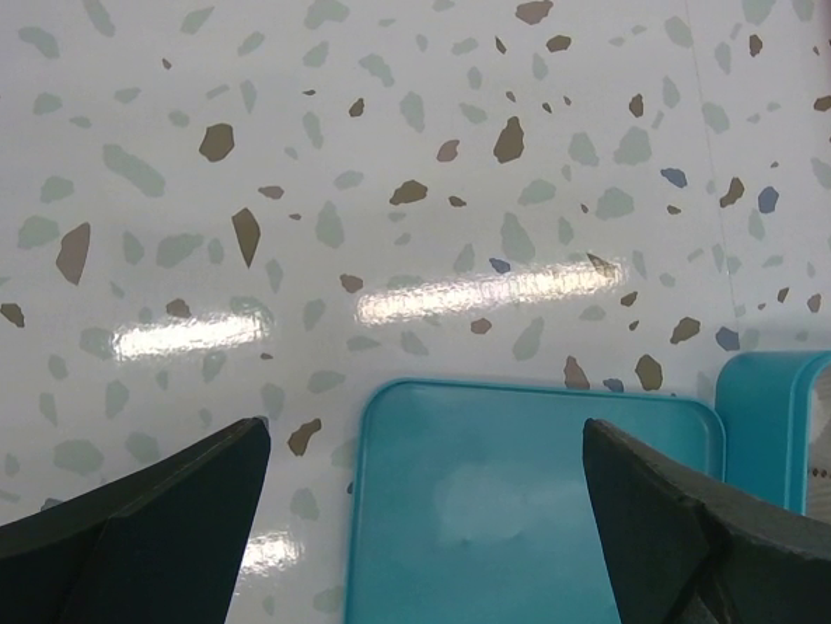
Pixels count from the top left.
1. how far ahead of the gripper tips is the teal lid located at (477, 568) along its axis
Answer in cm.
1.3 cm.
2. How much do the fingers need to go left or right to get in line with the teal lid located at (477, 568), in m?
Right by 0.020 m.
